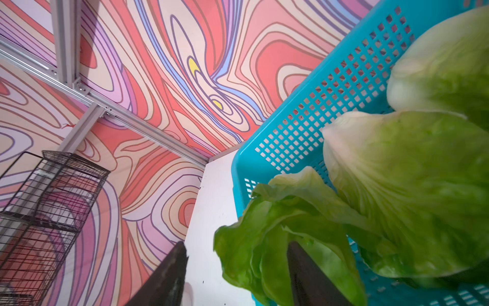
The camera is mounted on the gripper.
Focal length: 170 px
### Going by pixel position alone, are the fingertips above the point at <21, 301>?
Yes

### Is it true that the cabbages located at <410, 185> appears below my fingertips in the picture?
No

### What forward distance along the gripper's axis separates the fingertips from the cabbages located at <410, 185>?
Approximately 0.035m

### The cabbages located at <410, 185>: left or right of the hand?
Right

